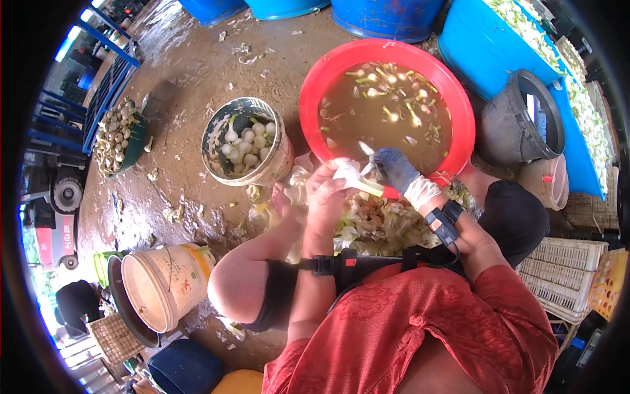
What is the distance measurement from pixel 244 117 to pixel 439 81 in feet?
2.342

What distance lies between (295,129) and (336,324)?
2.181 ft

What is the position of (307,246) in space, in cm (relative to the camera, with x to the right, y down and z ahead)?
(-3.6, 8.0, 33.7)

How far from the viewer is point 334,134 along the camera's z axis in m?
0.631

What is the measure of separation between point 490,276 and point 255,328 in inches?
16.18

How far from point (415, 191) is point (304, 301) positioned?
28.6 cm

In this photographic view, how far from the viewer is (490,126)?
485 millimetres

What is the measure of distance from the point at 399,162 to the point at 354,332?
30.3cm

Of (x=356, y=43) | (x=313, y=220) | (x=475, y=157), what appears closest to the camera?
(x=313, y=220)

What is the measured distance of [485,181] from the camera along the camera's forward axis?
0.465 m

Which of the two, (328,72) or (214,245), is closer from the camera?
(328,72)

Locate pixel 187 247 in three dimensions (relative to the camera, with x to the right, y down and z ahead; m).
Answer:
(-0.552, 0.187, 0.631)

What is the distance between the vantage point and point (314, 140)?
561mm

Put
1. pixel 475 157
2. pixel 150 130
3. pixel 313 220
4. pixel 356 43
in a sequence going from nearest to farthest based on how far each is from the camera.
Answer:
1. pixel 313 220
2. pixel 356 43
3. pixel 475 157
4. pixel 150 130

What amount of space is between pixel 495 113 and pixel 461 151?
198 millimetres

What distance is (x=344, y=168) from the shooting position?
31.3cm

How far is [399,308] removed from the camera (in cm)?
22.2

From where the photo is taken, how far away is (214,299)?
0.277 metres

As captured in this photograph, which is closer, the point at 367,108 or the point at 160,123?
the point at 367,108

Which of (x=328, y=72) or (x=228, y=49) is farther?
(x=228, y=49)

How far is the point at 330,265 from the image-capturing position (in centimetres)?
34.2

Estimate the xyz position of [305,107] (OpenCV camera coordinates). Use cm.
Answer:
(-6.8, -27.4, 54.8)

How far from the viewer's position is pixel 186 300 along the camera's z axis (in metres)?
0.487
